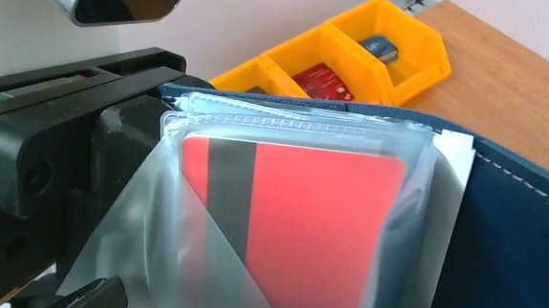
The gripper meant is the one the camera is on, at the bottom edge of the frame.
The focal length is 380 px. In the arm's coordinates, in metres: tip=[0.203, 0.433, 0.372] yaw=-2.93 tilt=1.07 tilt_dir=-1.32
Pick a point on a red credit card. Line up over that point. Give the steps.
Red credit card: pixel (307, 245)
Spot straight below the gripper: (297, 298)
Gap right in the picture ~ 0.003 m
Gap up in the picture ~ 0.010 m
Picture right, in the arm's axes = (cos(yaw), sin(yaw)) = (cos(-2.93), sin(-2.93)) = (-0.978, -0.210)
Picture up, in the arm's axes = (-sin(yaw), cos(yaw)) = (0.210, -0.978)
Move = gap right * picture right + gap up * picture up = 0.003 * (-0.978, -0.210) + 0.010 * (0.210, -0.978) = (-0.001, -0.010) m
New position = tip + move = (0.203, 0.433) + (-0.001, -0.010) = (0.202, 0.423) m
Length of the move = sqrt((-0.001)**2 + (-0.010)**2) = 0.010 m
Lined up before moving (within 0.02 m)? 0.010 < 0.02, so yes
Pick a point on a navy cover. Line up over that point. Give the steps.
Navy cover: pixel (527, 255)
Spot straight below the gripper: (297, 298)
Gap right in the picture ~ 0.046 m
Gap up in the picture ~ -0.001 m
Picture right, in the arm's axes = (cos(yaw), sin(yaw)) = (cos(-2.93), sin(-2.93)) = (-0.978, -0.210)
Picture up, in the arm's axes = (-sin(yaw), cos(yaw)) = (0.210, -0.978)
Move = gap right * picture right + gap up * picture up = 0.046 * (-0.978, -0.210) + (-0.001) * (0.210, -0.978) = (-0.045, -0.009) m
New position = tip + move = (0.203, 0.433) + (-0.045, -0.009) = (0.158, 0.424) m
Length of the move = sqrt((-0.045)**2 + (-0.009)**2) = 0.046 m
Lined up before moving (within 0.02 m)? 0.046 >= 0.02, so no
